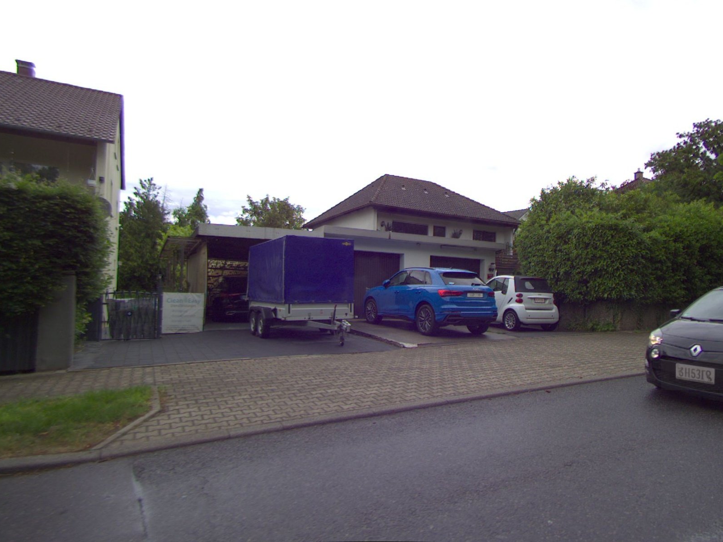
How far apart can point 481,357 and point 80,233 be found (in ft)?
21.1

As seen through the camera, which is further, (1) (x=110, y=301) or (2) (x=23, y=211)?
(1) (x=110, y=301)

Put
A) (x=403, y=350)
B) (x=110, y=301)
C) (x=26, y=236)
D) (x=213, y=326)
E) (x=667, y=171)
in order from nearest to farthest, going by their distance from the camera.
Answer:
(x=26, y=236), (x=403, y=350), (x=110, y=301), (x=213, y=326), (x=667, y=171)

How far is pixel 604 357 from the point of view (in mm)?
7531

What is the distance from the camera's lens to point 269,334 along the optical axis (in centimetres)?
987

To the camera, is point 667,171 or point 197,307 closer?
point 197,307

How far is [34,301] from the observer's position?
6337mm

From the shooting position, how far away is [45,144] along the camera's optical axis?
51.7 feet

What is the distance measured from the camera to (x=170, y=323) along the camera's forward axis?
11.7 metres

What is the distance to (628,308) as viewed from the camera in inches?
486

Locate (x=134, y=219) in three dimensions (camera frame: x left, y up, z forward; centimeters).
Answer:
(2030, 443, 4094)

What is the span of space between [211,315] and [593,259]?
1193 cm

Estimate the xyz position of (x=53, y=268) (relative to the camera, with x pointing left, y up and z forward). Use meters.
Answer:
(4.32, 0.02, 6.47)

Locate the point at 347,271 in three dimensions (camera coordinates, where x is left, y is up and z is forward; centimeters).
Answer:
(29, -1, 992)

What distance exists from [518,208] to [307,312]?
4549 centimetres

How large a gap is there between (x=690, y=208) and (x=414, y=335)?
33.9 ft

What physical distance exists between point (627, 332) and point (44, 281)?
12.0m

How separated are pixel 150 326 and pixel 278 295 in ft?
11.3

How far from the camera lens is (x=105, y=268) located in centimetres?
762

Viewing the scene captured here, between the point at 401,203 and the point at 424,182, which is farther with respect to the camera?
the point at 424,182

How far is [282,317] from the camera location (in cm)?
1028

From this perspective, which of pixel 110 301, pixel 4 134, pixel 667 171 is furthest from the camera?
pixel 667 171

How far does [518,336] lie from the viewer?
9.85 m
